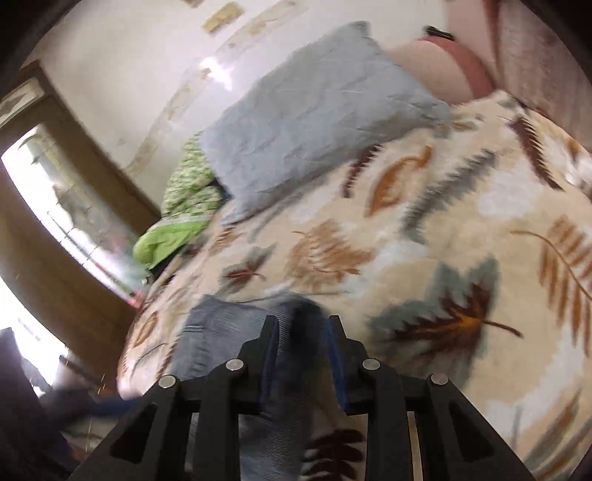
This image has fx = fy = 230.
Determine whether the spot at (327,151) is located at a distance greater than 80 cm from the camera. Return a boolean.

False

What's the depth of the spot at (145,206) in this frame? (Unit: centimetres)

114.8 cm

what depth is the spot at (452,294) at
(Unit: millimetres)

173 mm

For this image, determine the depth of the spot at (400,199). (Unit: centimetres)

30.0 cm

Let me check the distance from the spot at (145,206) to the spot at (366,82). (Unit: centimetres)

135.5 cm

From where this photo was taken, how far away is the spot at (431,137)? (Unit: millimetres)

334 mm

